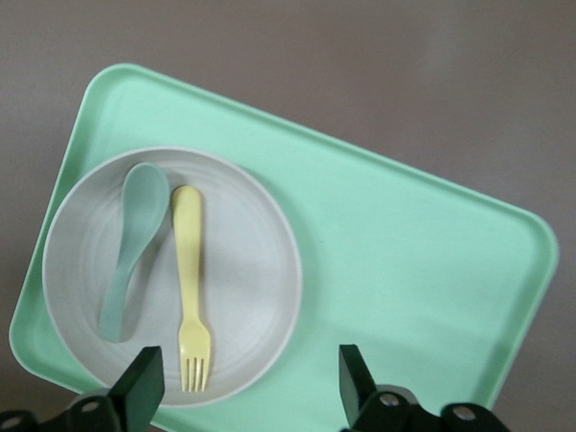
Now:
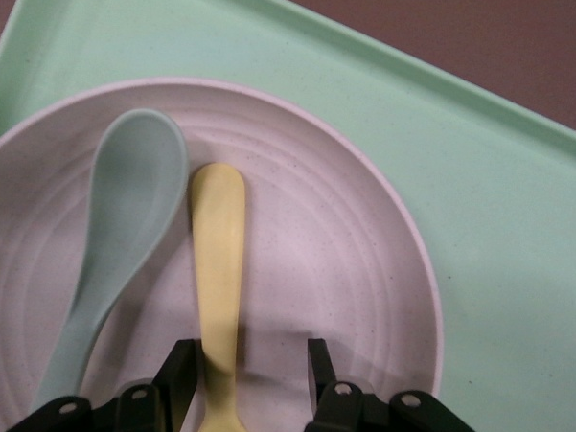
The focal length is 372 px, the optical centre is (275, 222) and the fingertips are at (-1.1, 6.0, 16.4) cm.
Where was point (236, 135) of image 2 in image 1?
[195, 170]
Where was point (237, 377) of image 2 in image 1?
[199, 297]
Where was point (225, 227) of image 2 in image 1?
[191, 219]
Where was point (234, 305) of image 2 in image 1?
[198, 259]
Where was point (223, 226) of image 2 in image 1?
[190, 219]
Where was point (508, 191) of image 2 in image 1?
[353, 190]
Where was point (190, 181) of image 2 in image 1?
[171, 196]
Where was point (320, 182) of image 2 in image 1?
[241, 193]
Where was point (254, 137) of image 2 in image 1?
[204, 171]
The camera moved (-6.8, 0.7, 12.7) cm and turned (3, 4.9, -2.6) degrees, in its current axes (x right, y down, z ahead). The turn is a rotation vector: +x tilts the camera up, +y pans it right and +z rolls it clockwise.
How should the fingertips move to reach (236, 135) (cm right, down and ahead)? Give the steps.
Match in image 1: (195, 170)
Lens distortion: small
Corrected for the turn = (195, 170) rotated by (-3, -4.9, 2.6) degrees = (164, 184)
Disparity in x = 164 - 236 = -72 px
Pixels from centre = 164 - 275 = -111 px
Depth = (focal length · move right - pixels from centre · move ahead) / disparity = (372 · (-6.8) - (-111) · 12.7) / (-72) = (-2529.6 - (-1409.7)) / (-72) = -1119.9 / (-72) = 15.6 cm
Right of the camera = (x - centre x) · depth / focal length = (236 - 275) · 15.6 / 372 = -1.6 cm
Down from the camera = (y - centre y) · depth / focal length = (135 - 222) · 15.6 / 372 = -3.6 cm
From the fingertips = (right, down, depth) - fingertips = (-1.6, -3.6, 15.6) - (-1.1, 6.0, 16.4) = (-0.5, -9.6, -0.8) cm
Would the fingertips close on that exact spot? no
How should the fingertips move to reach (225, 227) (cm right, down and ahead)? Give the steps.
Match in image 1: (191, 219)
Lens distortion: small
Corrected for the turn = (191, 219) rotated by (-3, -4.9, 2.6) degrees = (157, 234)
Disparity in x = 157 - 225 = -68 px
Pixels from centre = 157 - 275 = -118 px
Depth = (focal length · move right - pixels from centre · move ahead) / disparity = (372 · (-6.8) - (-118) · 12.7) / (-68) = (-2529.6 - (-1498.6)) / (-68) = -1031 / (-68) = 15.2 cm
Right of the camera = (x - centre x) · depth / focal length = (225 - 275) · 15.2 / 372 = -2.0 cm
Down from the camera = (y - centre y) · depth / focal length = (227 - 222) · 15.2 / 372 = 0.2 cm
From the fingertips = (right, down, depth) - fingertips = (-2.0, 0.2, 15.2) - (-1.1, 6.0, 16.4) = (-0.9, -5.8, -1.2) cm
Would the fingertips close on that exact spot? no
